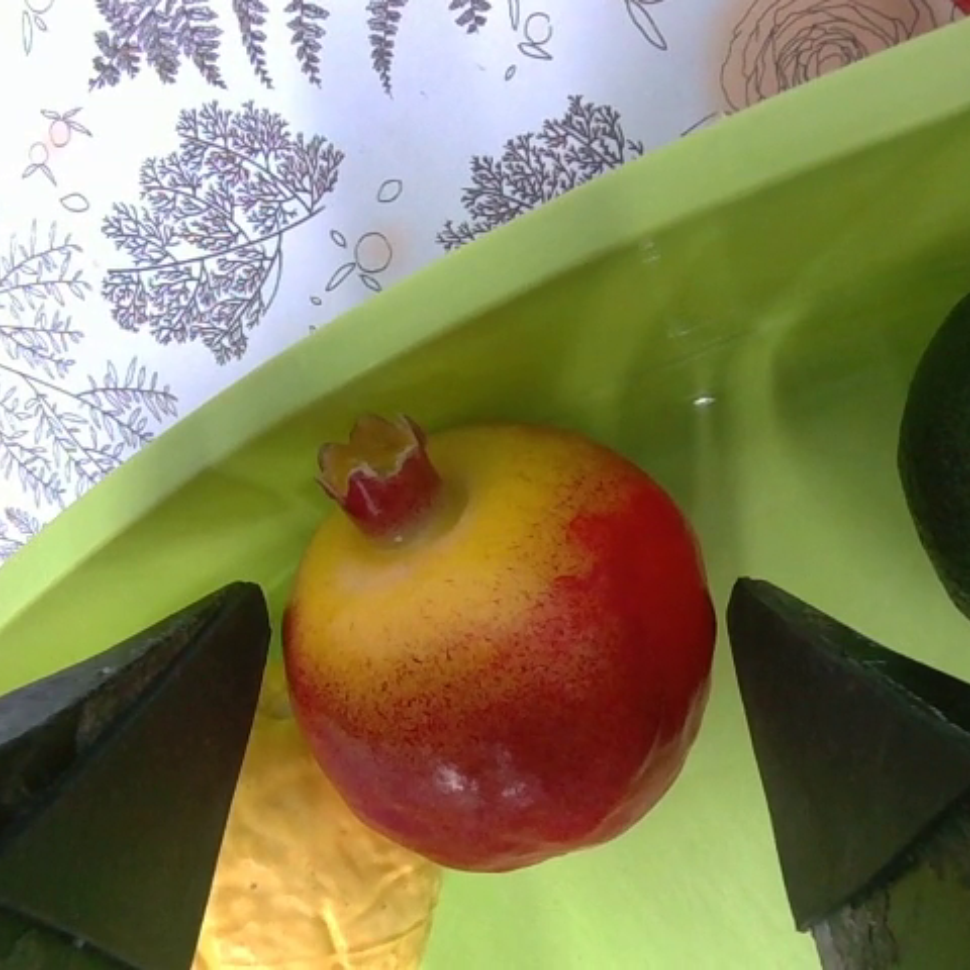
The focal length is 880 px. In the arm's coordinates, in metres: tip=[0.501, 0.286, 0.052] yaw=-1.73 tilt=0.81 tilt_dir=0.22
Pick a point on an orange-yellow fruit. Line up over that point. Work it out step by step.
Orange-yellow fruit: at (502, 627)
Spot straight below the gripper: (496, 602)
Error right in the image ≈ 0.012 m
Error up in the image ≈ 0.005 m (as if seen from straight overhead; perspective puts the point's pixel below the landing spot)
Image right, in the arm's axes = (cos(yaw), sin(yaw)) = (cos(-1.73), sin(-1.73)) = (-0.159, -0.987)
Image up, in the arm's axes = (-sin(yaw), cos(yaw)) = (0.987, -0.159)
Move = error right × image right + error up × image up = 0.012 × (-0.159, -0.987) + 0.005 × (0.987, -0.159) = (0.003, -0.013) m
Goal = tip + move = (0.501, 0.286) + (0.003, -0.013) = (0.504, 0.273) m
Distance to move = √(0.003² + (-0.013)²) = 0.013 m
Lined up before the move (within 0.02 m)? 0.013 < 0.02, so yes
